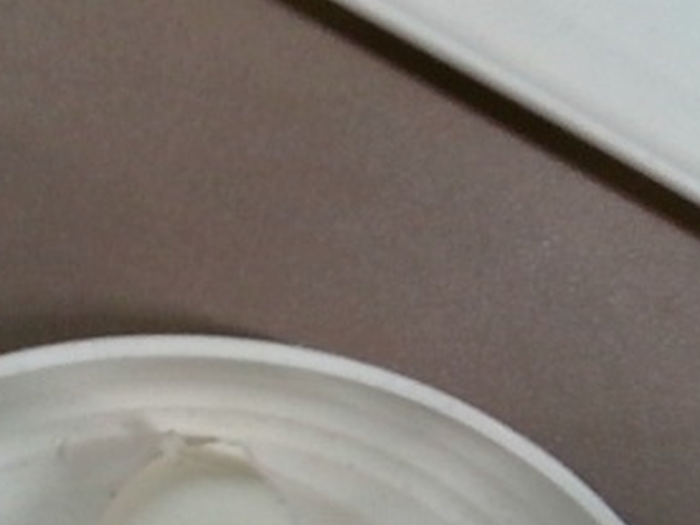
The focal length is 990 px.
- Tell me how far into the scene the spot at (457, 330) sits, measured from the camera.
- Around 0.175 meters.
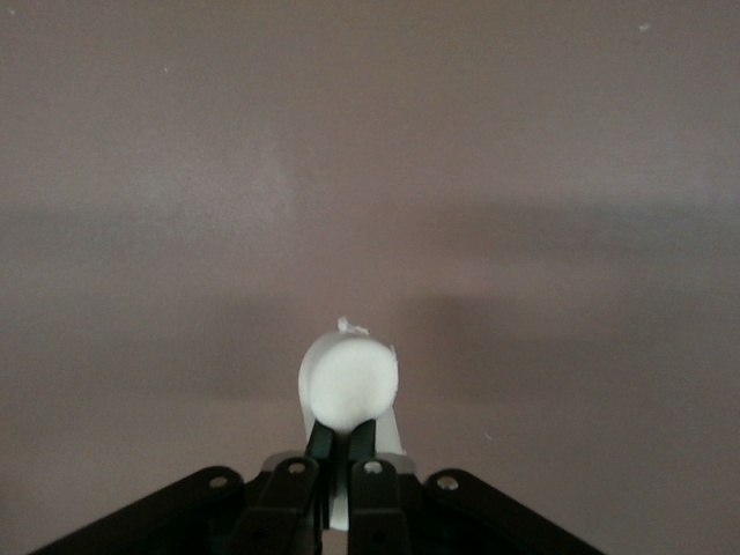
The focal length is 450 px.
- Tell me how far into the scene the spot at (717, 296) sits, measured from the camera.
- Around 0.255 meters.
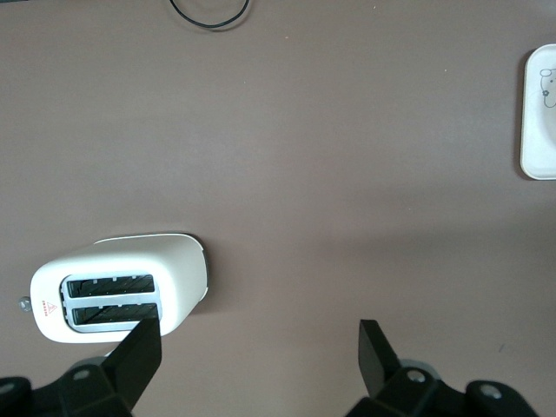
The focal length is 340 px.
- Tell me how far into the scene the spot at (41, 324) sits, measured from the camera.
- Around 0.480 meters.
